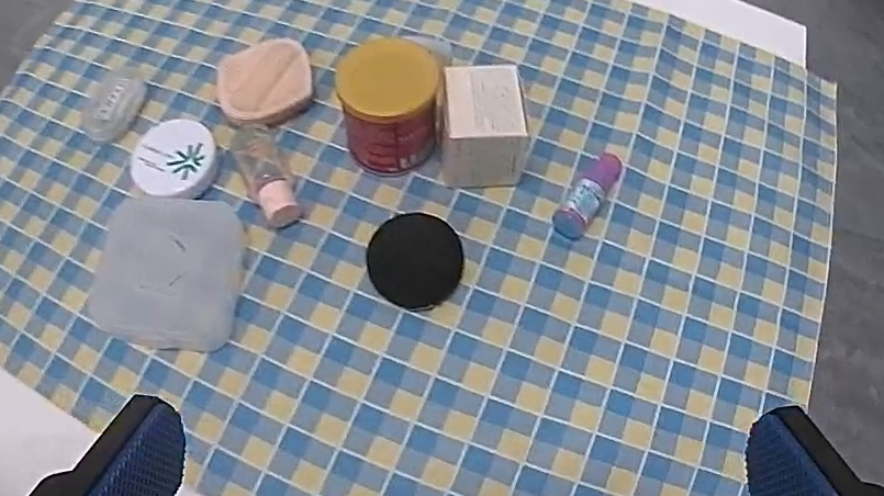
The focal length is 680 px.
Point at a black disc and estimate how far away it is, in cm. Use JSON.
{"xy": [417, 250], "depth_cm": 36.8}
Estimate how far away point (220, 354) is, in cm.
34.2
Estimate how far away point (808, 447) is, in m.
0.088
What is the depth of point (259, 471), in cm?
31.2
